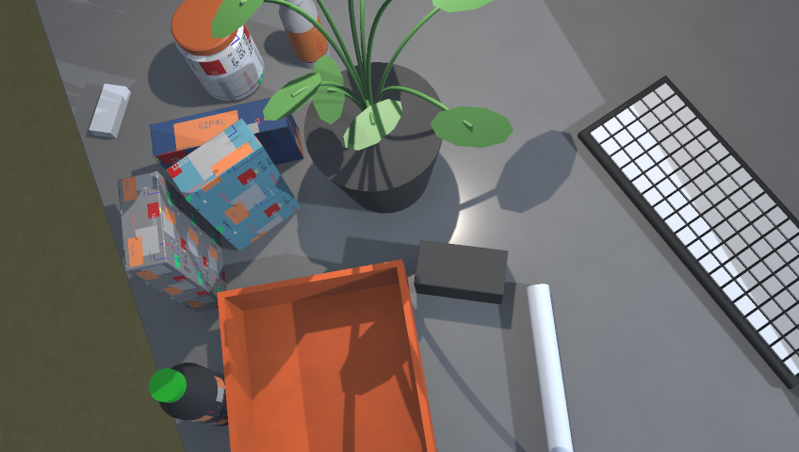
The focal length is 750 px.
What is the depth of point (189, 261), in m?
0.762
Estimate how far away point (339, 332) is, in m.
0.850
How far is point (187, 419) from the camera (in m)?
0.726
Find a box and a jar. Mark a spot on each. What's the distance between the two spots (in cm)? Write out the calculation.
Box: at (461, 271), depth ≈ 81.2 cm
Jar: at (217, 57), depth ≈ 85.8 cm
Gap in the image plane ≈ 36.5 cm
Depth gap = 85.8 - 81.2 = 4.6 cm
Distance = √(gap in the image plane² + depth gap²) = √(36.5² + 4.6²) = 36.8 cm
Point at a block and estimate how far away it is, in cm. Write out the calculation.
Pixel: (110, 110)
Opposite edges: (101, 136), (118, 86)
Size in pixels = √((118 - 101)² + (136 - 86)²) = 53 px
Physical size ≈ 6.9 cm
Depth = focal length × physical size / size in pixels = 750 × 6.9 / 53 = 97.6 cm
